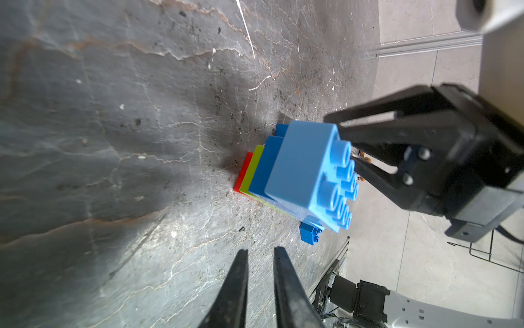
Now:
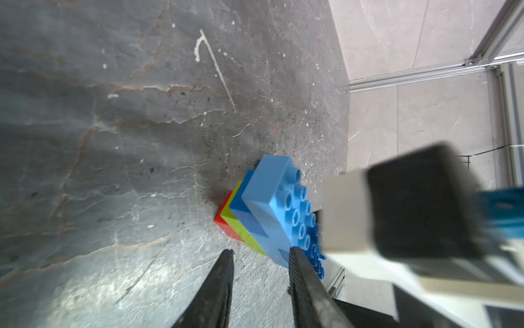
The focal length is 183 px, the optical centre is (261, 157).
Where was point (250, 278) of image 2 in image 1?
[260, 255]
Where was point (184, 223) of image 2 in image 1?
[186, 194]
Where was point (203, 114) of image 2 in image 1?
[211, 52]
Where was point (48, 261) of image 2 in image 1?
out of view
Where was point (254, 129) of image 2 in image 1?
[275, 85]
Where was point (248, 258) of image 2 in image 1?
[259, 235]
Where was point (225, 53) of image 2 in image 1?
out of view
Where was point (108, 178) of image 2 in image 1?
[67, 126]
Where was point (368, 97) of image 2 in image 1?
[398, 65]
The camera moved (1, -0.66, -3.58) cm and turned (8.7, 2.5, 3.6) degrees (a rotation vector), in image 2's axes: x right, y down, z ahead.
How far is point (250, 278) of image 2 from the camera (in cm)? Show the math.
Match in image 1: (260, 255)
Lens distortion: small, but non-square pixels can throw off triangulation
Depth ≈ 20.8 cm
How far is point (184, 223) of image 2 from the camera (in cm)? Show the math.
Match in image 1: (186, 194)
Lens distortion: small
With the camera's turn undone = (186, 194) rotated by (-8.7, -2.5, -3.6) degrees = (176, 230)
Shift in x = 176 − 184 = -8 px, too small to triangulate
Depth ≈ 13.8 cm
